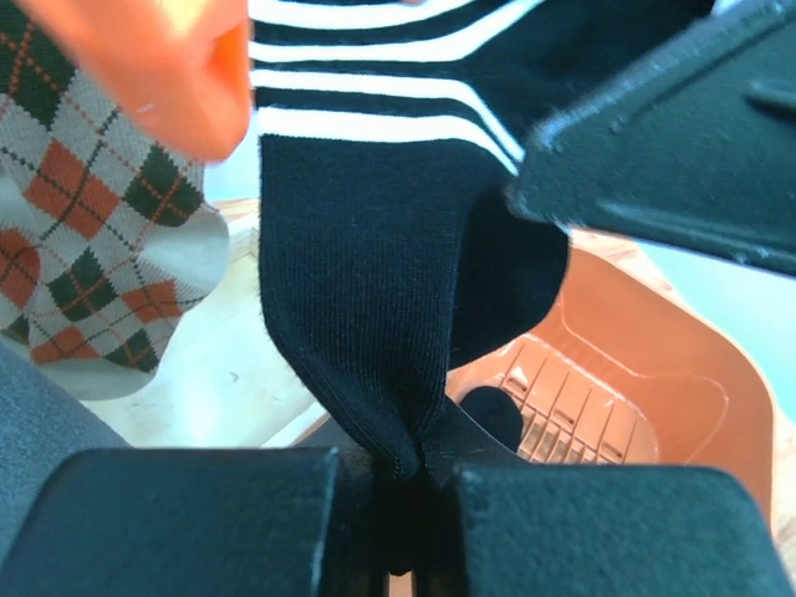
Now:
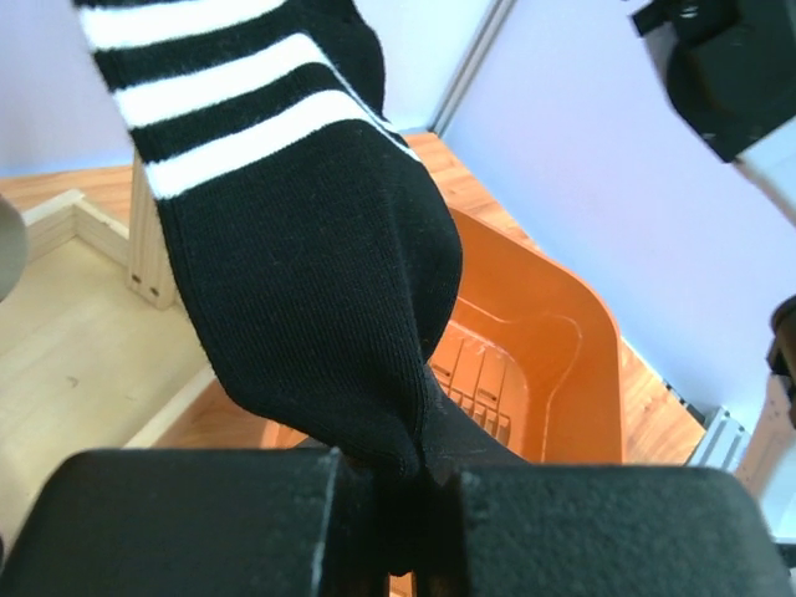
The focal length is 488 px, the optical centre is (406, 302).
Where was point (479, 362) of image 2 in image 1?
[606, 414]
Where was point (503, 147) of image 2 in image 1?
hidden
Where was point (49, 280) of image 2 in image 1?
[226, 288]
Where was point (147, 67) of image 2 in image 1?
moved
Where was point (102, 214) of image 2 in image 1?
hidden
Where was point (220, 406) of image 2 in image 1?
hidden
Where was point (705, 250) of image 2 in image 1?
out of view
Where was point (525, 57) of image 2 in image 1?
hidden
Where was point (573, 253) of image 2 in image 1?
[725, 310]
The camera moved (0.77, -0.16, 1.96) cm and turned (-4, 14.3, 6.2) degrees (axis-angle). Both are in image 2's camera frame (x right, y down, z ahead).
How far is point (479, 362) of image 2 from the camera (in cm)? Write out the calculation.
Same point in image 1: (606, 414)
Lens distortion: small
Corrected for the turn = (606, 414) rotated by (4, -14.3, -6.2) degrees = (481, 358)
Parallax in y = 358 - 362 = -4 px, too small to triangulate
Depth ≈ 60.3 cm
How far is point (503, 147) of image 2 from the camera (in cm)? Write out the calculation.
Same point in image 1: hidden, so can't triangulate
Depth ≈ 91.6 cm
